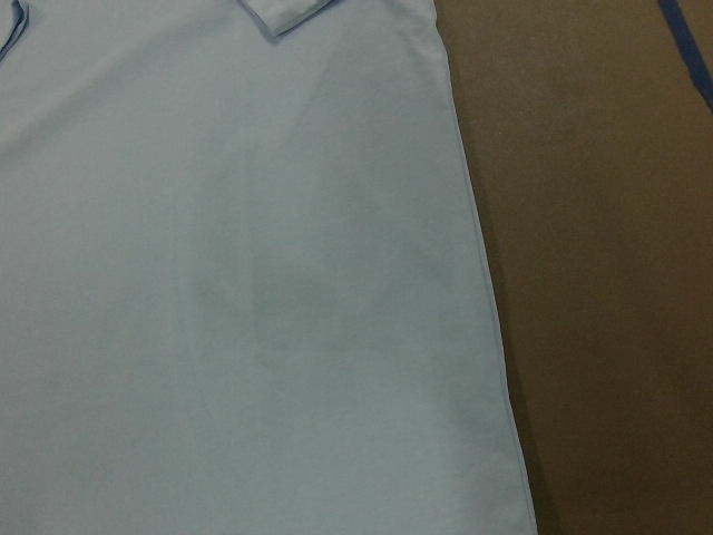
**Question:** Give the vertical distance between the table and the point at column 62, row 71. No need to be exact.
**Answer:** About 0.00 m

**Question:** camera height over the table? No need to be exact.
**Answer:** About 0.29 m

